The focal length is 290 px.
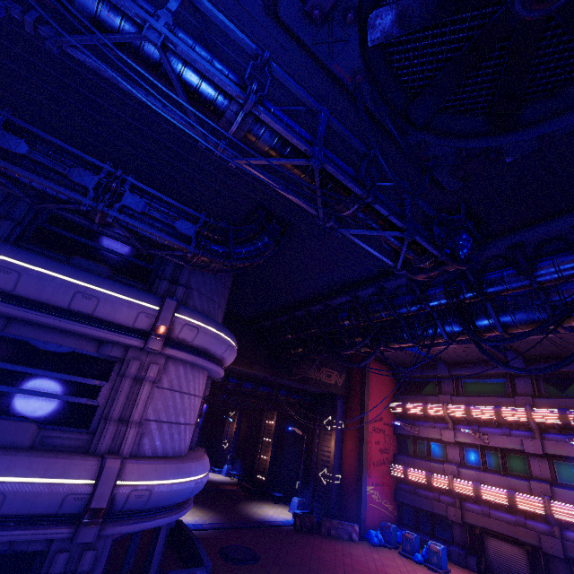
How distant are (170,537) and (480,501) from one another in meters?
19.0

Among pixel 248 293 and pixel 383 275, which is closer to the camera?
pixel 383 275

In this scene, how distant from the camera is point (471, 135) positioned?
5.65m

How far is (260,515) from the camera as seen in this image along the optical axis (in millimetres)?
21297

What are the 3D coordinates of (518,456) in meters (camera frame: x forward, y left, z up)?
(18.22, -14.72, -10.73)

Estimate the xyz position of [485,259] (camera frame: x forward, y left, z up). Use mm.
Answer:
(9984, -6911, 952)

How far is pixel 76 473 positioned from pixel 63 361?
10.1 feet

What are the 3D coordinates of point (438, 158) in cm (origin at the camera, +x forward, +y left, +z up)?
(582, -306, 261)

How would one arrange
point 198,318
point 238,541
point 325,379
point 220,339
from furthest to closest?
point 325,379, point 238,541, point 220,339, point 198,318

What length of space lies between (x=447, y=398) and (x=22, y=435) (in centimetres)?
2452

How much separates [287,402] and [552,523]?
18.4 m

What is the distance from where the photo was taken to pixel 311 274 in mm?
13492

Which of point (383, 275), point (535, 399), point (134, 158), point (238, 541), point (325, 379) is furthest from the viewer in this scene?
point (325, 379)

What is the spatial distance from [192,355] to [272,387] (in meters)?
17.0

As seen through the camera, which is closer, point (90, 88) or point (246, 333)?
point (90, 88)

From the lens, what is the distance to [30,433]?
291 inches

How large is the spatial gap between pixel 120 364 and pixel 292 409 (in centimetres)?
2111

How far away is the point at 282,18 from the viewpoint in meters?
4.21

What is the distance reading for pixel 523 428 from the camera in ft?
60.2

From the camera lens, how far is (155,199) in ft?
25.5

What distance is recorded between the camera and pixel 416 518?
21.2 meters

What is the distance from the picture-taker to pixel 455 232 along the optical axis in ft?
27.5
